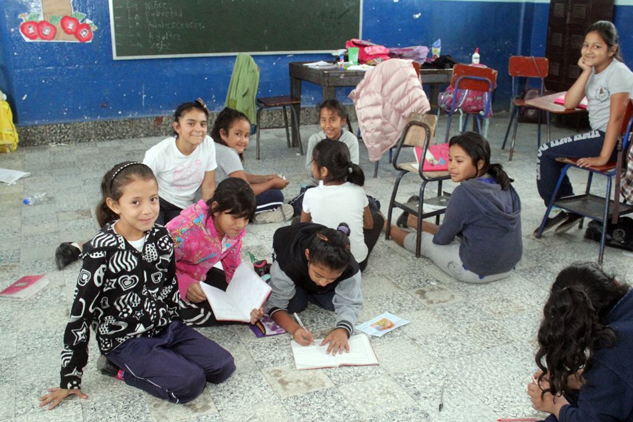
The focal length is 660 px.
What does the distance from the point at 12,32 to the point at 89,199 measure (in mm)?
2273

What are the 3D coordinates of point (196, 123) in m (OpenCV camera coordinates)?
(-0.62, -0.46, 3.47)

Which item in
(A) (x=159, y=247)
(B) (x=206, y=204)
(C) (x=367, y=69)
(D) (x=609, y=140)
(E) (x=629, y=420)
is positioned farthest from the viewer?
(C) (x=367, y=69)

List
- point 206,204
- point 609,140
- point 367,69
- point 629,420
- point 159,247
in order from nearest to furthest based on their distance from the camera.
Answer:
1. point 629,420
2. point 159,247
3. point 206,204
4. point 609,140
5. point 367,69

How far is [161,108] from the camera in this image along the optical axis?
6.76 m

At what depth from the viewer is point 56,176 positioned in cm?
537

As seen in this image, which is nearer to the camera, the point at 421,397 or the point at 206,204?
the point at 421,397

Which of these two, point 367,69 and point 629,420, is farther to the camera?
point 367,69

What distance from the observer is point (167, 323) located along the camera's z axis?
2437mm

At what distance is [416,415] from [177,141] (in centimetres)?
204

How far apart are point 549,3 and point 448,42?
121 cm

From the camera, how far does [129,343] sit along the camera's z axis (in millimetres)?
2322

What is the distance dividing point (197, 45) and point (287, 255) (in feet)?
14.6

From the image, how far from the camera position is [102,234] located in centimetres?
221

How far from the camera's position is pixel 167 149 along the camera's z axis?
3.59 m

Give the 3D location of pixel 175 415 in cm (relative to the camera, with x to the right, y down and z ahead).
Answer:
(-49, 70, 227)

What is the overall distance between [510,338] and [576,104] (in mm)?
1917

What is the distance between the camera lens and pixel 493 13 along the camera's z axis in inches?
309

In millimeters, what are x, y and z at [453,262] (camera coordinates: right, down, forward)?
(706, 264, 3367)

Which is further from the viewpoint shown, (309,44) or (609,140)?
(309,44)

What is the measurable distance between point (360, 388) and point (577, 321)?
1.07 metres

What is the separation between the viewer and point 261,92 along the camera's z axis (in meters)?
7.09

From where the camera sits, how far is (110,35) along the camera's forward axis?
6.35 meters
